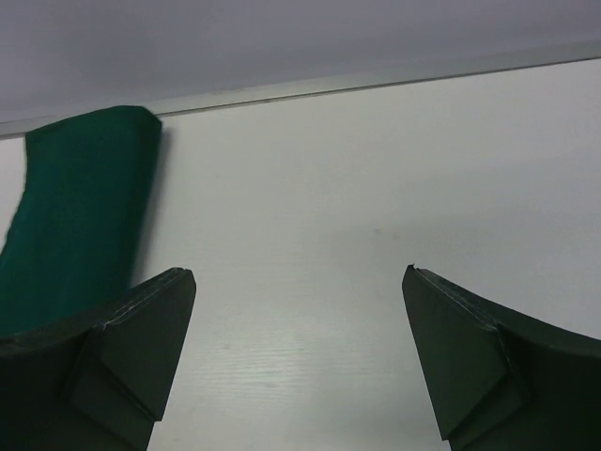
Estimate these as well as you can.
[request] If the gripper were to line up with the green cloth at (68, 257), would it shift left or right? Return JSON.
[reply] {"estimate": "left"}
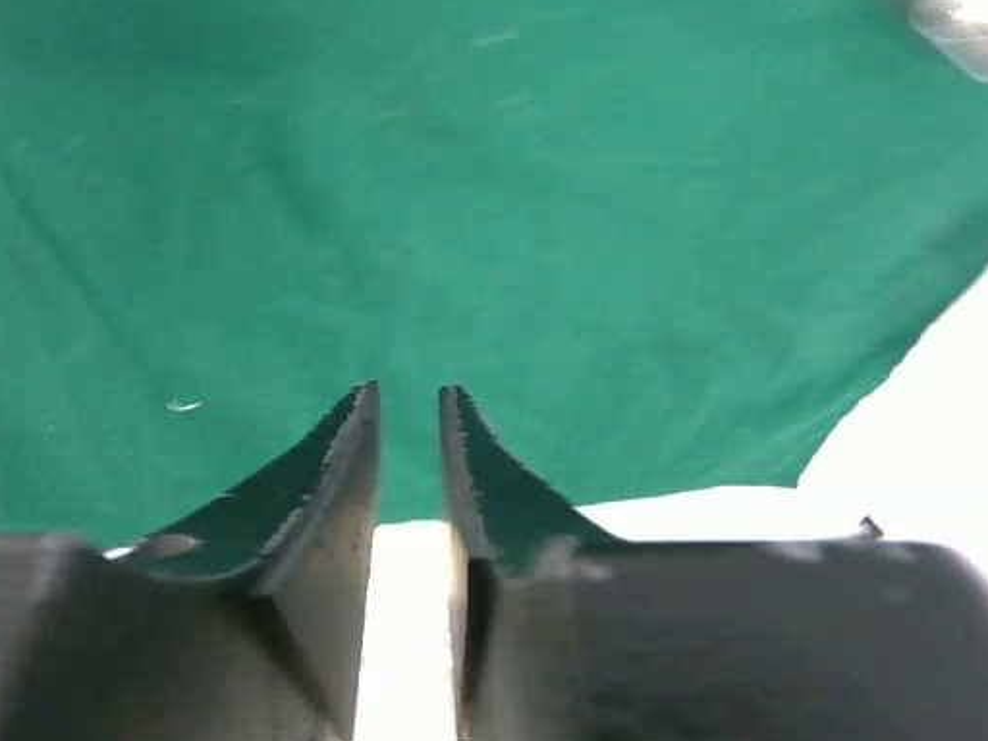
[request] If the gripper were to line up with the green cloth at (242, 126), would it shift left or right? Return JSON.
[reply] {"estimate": "left"}
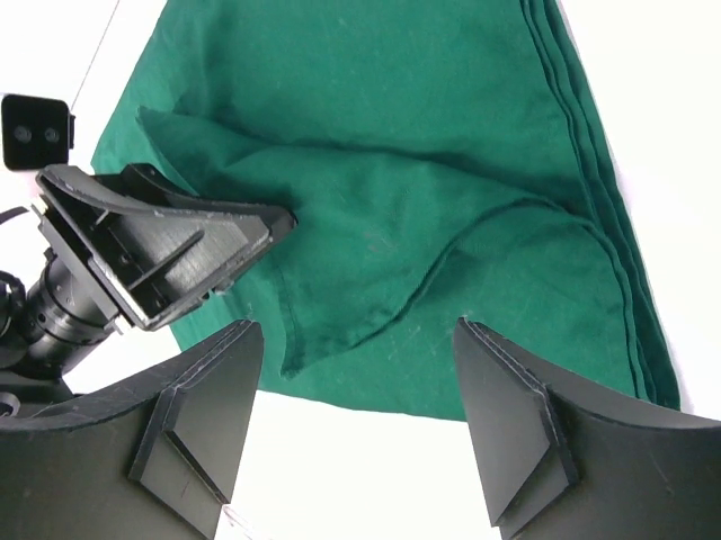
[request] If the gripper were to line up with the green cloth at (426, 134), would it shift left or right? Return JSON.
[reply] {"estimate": "right"}
